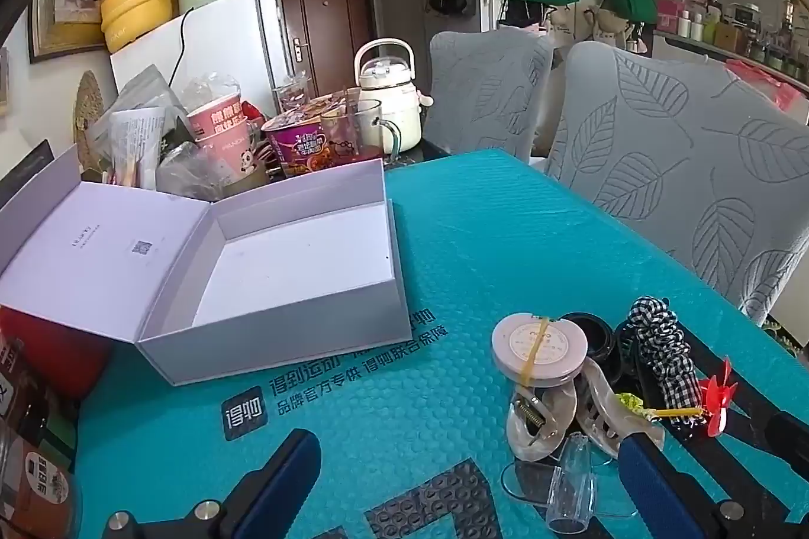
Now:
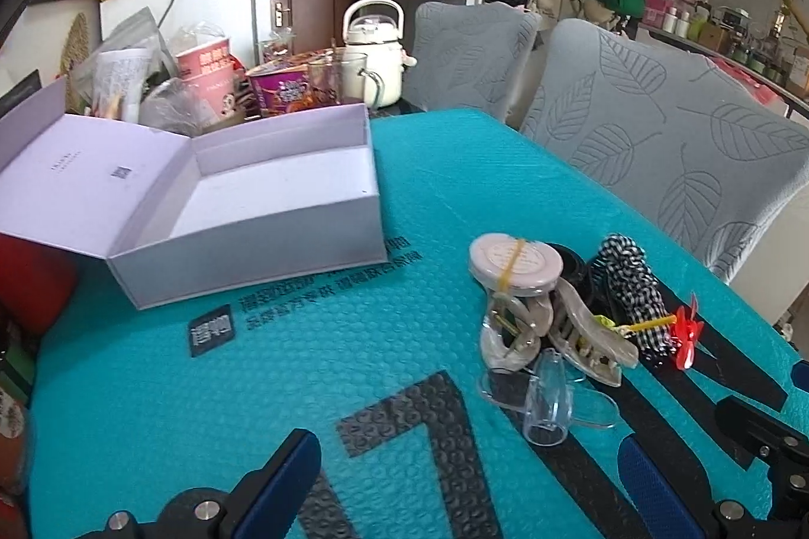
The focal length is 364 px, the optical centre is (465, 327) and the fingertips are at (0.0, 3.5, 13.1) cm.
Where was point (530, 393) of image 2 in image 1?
[554, 483]
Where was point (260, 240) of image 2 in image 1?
[283, 325]
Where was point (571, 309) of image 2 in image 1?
[597, 395]
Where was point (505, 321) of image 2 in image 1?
[529, 412]
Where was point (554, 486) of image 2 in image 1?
out of view
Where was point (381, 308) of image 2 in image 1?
[407, 393]
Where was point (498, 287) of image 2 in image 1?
[520, 381]
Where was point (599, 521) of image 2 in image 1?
out of view
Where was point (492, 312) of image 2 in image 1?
[516, 401]
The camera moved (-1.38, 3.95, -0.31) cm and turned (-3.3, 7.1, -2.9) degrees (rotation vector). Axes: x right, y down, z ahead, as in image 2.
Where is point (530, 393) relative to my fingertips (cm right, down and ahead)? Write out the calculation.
In image 1: (554, 483)
Lens distortion: too large to triangulate
Depth by eye ~ 18.4 cm
Right of the camera = (x - centre x) * depth / focal length = (530 - 465) * 18.4 / 364 = 3.3 cm
Down from the camera = (y - centre y) * depth / focal length = (393 - 327) * 18.4 / 364 = 3.3 cm
From the fingertips = (right, down, depth) - fingertips = (3.3, 3.3, 18.4) - (0.0, 3.5, 13.1) = (3.3, -0.2, 5.3) cm
If I closed now, would that point be between the fingertips? no
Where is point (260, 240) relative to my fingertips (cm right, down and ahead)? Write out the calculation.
In image 1: (283, 325)
Lens distortion: too large to triangulate
Depth by eye ~ 21.4 cm
Right of the camera ~ -14.0 cm
Down from the camera ~ -5.9 cm
From the fingertips = (right, down, depth) - fingertips = (-14.0, -5.9, 21.4) - (0.0, 3.5, 13.1) = (-14.0, -9.4, 8.3) cm
If I closed now, would that point be between the fingertips? no
